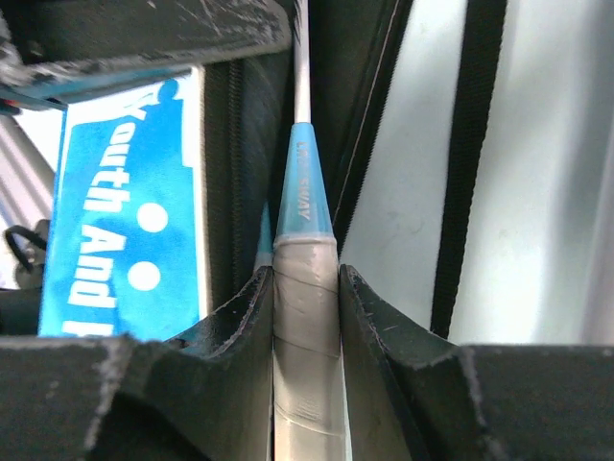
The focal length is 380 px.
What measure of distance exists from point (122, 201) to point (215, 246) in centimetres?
5.0

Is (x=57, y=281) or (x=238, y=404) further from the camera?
(x=57, y=281)

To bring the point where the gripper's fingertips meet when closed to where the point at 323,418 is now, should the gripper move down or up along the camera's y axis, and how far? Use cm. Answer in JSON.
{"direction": "down", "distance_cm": 4.4}

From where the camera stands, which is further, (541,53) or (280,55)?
(541,53)

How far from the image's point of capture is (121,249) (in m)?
0.153

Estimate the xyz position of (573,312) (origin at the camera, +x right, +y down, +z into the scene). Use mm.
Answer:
(107, 32, 151)

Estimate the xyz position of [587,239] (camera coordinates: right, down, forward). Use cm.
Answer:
(11.2, 0.3, 15.1)

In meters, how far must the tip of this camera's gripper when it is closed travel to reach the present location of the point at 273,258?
0.021

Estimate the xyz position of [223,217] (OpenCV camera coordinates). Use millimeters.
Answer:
(-32, -6, 134)

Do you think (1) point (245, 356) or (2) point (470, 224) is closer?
(1) point (245, 356)

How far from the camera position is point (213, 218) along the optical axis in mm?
132

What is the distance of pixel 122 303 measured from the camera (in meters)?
0.158

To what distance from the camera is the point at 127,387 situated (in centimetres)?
3.2

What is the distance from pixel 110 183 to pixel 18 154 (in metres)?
0.309

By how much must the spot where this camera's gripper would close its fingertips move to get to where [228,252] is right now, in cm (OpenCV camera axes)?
(-2.9, -1.0, -1.4)

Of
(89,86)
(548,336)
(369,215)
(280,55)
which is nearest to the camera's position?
(89,86)

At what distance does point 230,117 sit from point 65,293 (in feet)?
0.349

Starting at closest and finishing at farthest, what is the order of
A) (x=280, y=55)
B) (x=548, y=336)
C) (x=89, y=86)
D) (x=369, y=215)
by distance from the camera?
(x=89, y=86), (x=280, y=55), (x=548, y=336), (x=369, y=215)

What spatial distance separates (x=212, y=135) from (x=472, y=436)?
121mm

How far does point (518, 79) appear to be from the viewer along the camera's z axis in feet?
0.546

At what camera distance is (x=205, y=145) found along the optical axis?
0.129 metres

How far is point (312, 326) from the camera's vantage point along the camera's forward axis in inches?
4.91

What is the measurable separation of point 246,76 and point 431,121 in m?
0.096

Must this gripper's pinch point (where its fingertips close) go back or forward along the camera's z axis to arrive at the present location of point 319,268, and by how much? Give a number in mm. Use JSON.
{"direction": "back", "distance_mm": 23}

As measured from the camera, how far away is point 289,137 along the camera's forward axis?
0.148 meters

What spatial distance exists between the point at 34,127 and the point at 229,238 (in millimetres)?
343

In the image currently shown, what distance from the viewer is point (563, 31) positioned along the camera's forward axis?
159 millimetres
